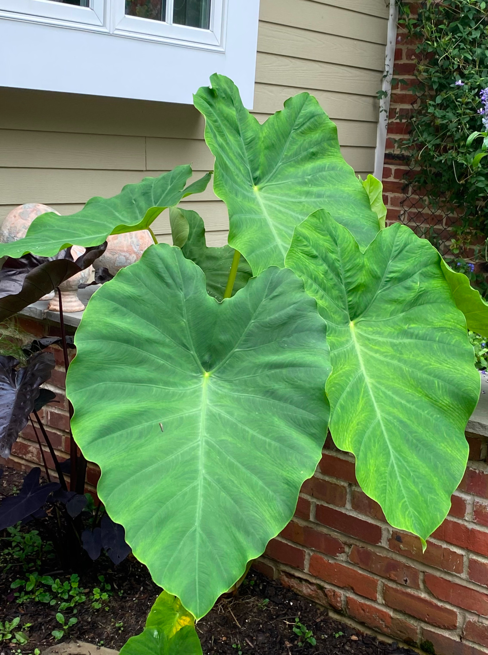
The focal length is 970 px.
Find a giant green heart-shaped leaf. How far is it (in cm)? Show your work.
Location: (200, 414)
Edge pixels: (192, 262), (203, 613)
Apparent size = √((203 − 192)² + (613 − 262)²) = 351 px
Actual size ≈ 64.7 cm
Depth = focal length × actual size / apparent size = 970 × 64.7 / 351 = 178.8 cm
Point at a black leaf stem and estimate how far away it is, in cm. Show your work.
Location: (70, 407)
Edge pixels: (58, 287), (74, 489)
Apparent size = √((74 − 58)² + (489 − 287)²) = 203 px
Actual size ≈ 51.9 cm
Depth = focal length × actual size / apparent size = 970 × 51.9 / 203 = 248.0 cm
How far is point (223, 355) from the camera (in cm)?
187.6
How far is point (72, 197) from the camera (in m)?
3.108
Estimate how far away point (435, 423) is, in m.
1.900
